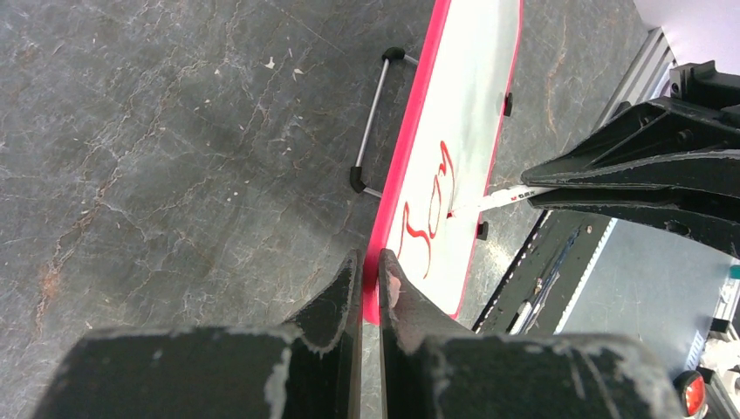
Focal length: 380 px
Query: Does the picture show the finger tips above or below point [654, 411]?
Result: Above.
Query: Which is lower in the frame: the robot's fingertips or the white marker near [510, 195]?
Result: The robot's fingertips.
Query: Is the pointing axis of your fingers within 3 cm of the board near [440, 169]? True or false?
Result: False.
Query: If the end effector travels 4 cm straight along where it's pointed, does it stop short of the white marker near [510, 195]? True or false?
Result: True.
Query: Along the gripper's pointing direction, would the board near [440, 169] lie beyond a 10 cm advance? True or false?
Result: False.
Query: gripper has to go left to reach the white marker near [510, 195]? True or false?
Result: False.
